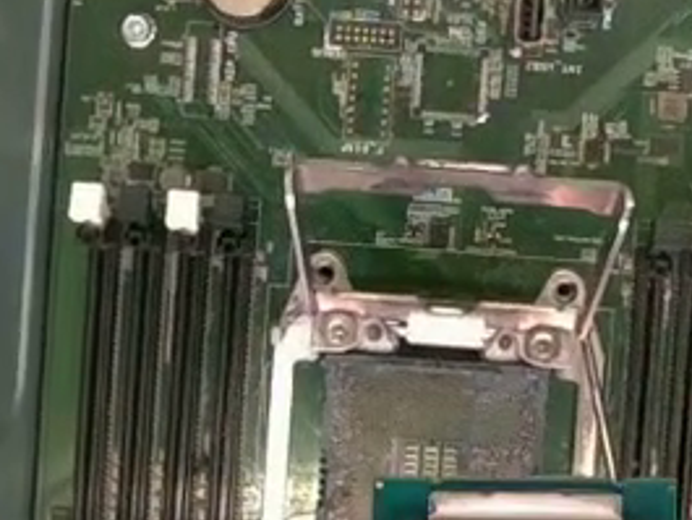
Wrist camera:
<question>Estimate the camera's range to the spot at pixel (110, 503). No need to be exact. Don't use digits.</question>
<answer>two hundred fifty millimetres</answer>
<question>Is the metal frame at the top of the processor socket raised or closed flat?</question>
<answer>It's raised.</answer>
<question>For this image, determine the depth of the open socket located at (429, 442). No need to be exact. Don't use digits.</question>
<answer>two hundred thirty-nine millimetres</answer>
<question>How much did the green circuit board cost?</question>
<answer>I can't tell its price from the photo.</answer>
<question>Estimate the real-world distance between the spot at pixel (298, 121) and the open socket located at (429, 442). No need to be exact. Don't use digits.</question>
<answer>eighty millimetres</answer>
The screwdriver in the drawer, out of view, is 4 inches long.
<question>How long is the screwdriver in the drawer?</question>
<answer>The screwdriver in the drawer is 4 inches long.</answer>
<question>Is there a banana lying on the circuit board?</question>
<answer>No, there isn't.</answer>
